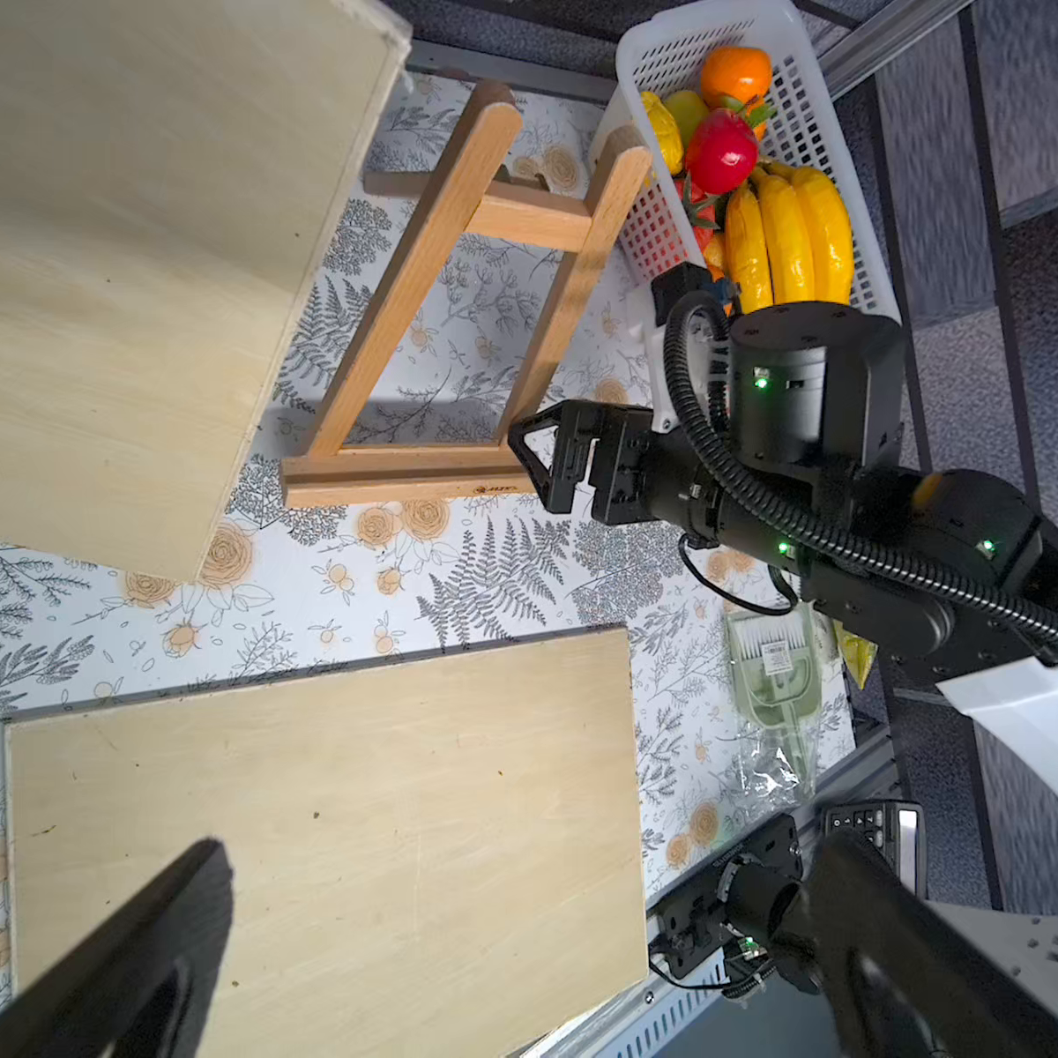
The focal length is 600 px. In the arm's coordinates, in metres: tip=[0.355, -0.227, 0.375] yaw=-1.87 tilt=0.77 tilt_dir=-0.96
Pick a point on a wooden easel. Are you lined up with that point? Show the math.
Wooden easel: pixel (479, 204)
Where the gripper would land if lowered vertically: (244, 665)
Error right in the picture ≈ 0.061 m
Error up in the picture ≈ 0.202 m
Picture right, in the arm's axes = (cos(yaw), sin(yaw)) = (cos(-1.87), sin(-1.87)) = (-0.295, -0.956)
Picture up, in the arm's axes = (-sin(yaw), cos(yaw)) = (0.956, -0.295)
Move = error right · picture right + error up · picture up = 0.061 · (-0.295, -0.956) + 0.202 · (0.956, -0.295) = (0.175, -0.118) m
Target = tip + move = (0.355, -0.227) + (0.175, -0.118) = (0.530, -0.345) m
Distance to move = √(0.175² + (-0.118)²) = 0.211 m
Lined up (within 0.02 m)? 0.211 ≥ 0.02, so no
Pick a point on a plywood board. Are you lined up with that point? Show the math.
Plywood board: pixel (420, 799)
Where the gripper would land if lowered vertically: (244, 665)
Error right in the picture ≈ 0.125 m
Error up in the picture ≈ -0.099 m
Picture right, in the arm's axes = (cos(yaw), sin(yaw)) = (cos(-1.87), sin(-1.87)) = (-0.295, -0.956)
Picture up, in the arm's axes = (-sin(yaw), cos(yaw)) = (0.956, -0.295)
Move = error right · picture right + error up · picture up = 0.125 · (-0.295, -0.956) + (-0.099) · (0.956, -0.295) = (-0.132, -0.090) m
Target = tip + move = (0.355, -0.227) + (-0.132, -0.090) = (0.223, -0.317) m
Distance to move = √((-0.132)² + (-0.090)²) = 0.160 m
Lined up (within 0.02 m)? 0.160 ≥ 0.02, so no
